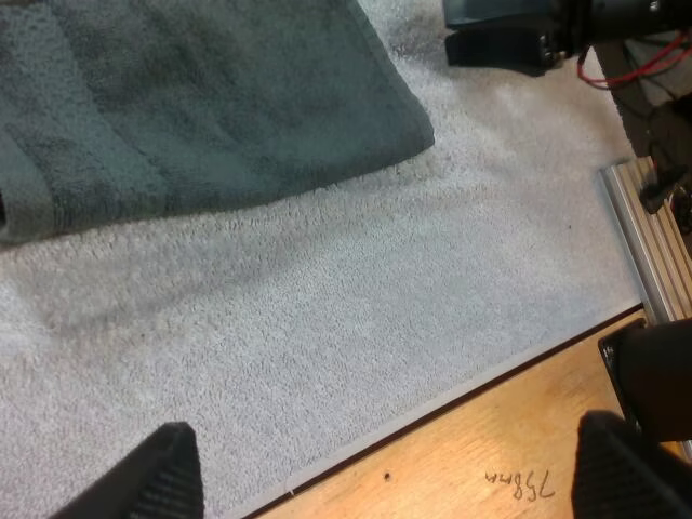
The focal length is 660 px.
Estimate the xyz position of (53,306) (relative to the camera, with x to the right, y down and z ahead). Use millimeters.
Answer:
(-135, 16, 293)

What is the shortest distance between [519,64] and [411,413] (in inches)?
9.46

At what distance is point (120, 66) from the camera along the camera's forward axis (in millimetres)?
343

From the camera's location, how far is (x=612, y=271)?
57.0 cm

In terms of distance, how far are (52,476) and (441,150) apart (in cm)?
32.2

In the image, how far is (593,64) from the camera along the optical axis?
0.627 m

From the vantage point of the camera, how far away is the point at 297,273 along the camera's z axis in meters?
0.373

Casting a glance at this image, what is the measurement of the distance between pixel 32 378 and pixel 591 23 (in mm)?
370

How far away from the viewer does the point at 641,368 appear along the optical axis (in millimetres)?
498

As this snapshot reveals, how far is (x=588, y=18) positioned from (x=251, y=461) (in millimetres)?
328

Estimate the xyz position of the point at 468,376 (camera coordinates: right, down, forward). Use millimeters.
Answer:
(71, 69, 432)

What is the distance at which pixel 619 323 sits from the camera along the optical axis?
55.4 centimetres

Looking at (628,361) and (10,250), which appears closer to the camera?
(10,250)

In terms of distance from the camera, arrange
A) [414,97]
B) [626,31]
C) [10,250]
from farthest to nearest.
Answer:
[414,97] → [626,31] → [10,250]

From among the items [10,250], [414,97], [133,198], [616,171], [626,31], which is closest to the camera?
[10,250]

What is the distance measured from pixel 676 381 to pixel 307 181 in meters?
0.296

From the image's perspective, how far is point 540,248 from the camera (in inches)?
20.27

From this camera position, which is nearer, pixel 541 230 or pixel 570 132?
pixel 541 230

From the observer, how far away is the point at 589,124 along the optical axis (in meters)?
0.607

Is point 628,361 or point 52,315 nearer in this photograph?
point 52,315

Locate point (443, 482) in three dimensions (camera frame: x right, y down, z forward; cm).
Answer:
(5.0, 12.7, 39.7)

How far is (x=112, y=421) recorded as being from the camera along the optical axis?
0.295 m

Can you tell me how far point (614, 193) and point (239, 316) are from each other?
380 mm
